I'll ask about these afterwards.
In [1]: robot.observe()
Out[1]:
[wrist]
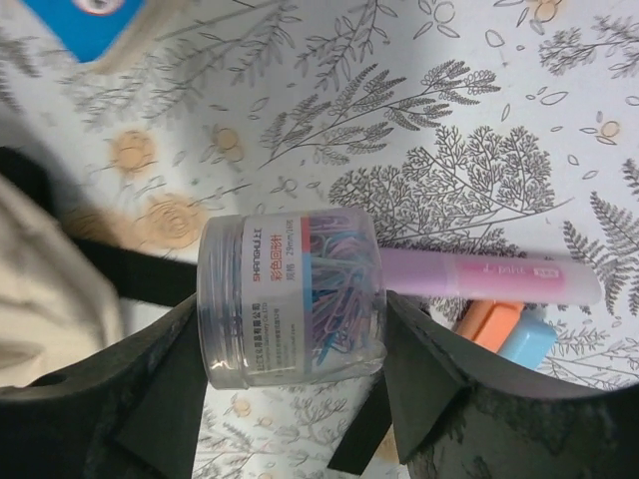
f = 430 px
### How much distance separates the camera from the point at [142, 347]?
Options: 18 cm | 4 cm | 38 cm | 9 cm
9 cm

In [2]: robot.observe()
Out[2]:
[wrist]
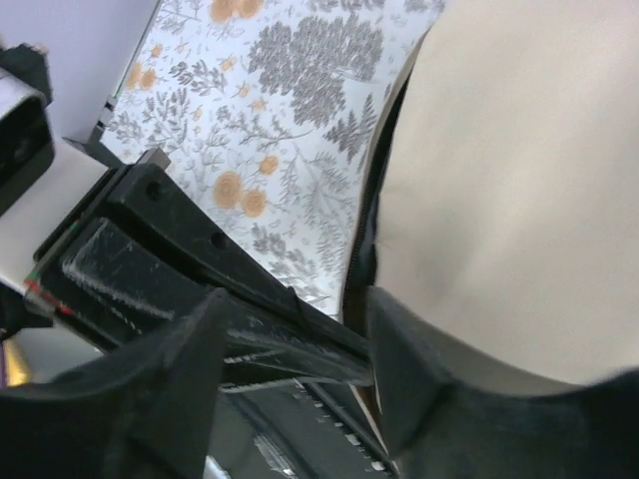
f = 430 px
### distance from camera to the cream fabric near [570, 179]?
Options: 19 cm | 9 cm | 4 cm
19 cm

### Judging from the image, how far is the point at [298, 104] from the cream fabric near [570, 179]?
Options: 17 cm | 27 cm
27 cm

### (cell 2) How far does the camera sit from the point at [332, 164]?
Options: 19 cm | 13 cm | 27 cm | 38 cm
38 cm

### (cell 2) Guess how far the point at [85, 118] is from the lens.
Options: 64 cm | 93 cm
64 cm

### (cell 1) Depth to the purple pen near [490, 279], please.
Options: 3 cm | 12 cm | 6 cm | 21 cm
21 cm

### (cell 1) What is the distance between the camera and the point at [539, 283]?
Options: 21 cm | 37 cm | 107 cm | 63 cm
21 cm

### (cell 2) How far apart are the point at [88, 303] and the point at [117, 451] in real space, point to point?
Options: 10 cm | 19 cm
10 cm

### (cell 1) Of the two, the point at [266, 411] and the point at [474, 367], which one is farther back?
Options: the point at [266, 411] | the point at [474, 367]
the point at [266, 411]

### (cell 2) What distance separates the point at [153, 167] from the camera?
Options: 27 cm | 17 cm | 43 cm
17 cm

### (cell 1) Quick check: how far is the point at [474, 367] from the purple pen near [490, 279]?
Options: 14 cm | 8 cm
14 cm

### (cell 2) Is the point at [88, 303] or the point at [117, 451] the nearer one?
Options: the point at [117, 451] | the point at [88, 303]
the point at [117, 451]

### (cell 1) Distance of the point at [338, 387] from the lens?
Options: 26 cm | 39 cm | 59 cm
26 cm

